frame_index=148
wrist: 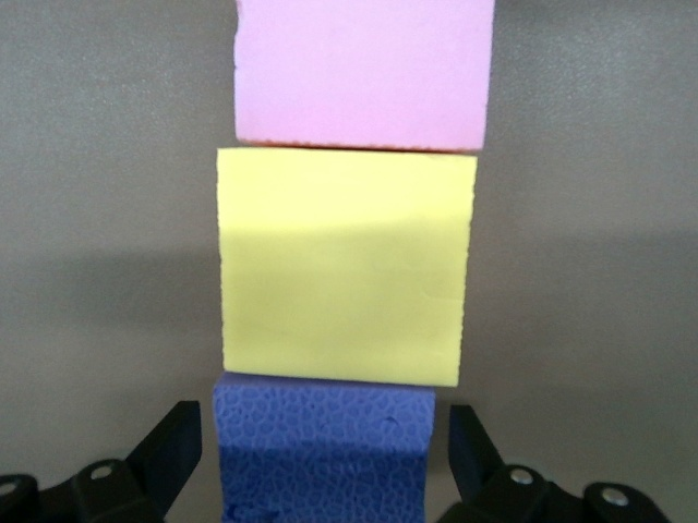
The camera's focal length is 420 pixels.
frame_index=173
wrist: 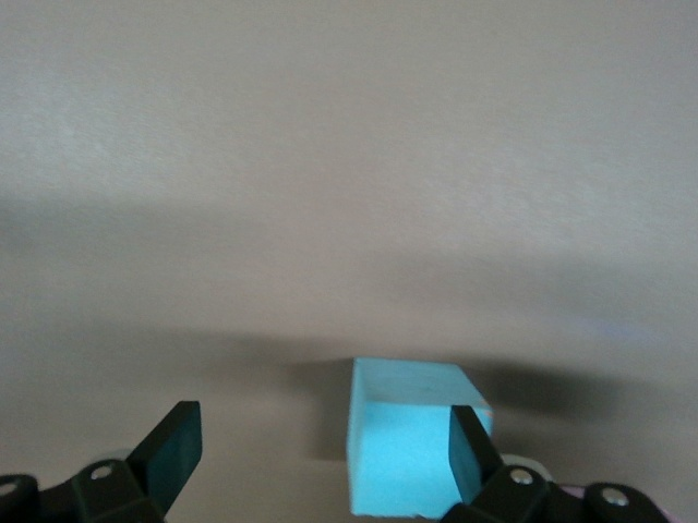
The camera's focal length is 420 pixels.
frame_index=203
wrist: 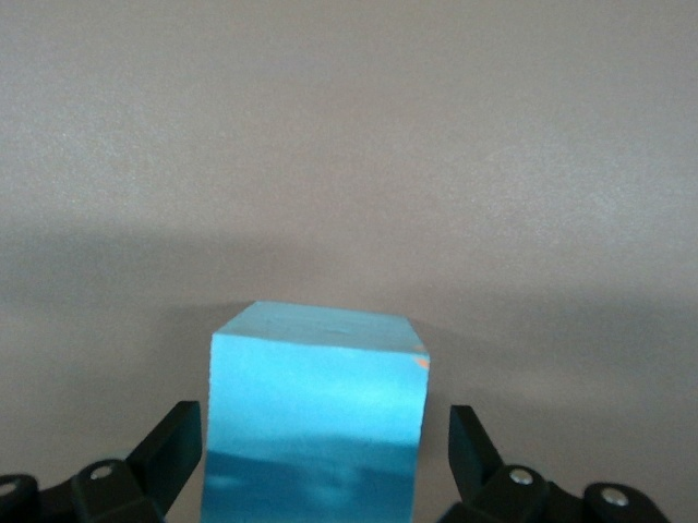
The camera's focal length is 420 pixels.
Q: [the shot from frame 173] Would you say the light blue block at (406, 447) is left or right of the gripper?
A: right
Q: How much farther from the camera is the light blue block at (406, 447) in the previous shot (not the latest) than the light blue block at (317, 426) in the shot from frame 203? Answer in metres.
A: 0.079 m
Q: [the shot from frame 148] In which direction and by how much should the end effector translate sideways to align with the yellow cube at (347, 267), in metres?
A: right: 0.009 m
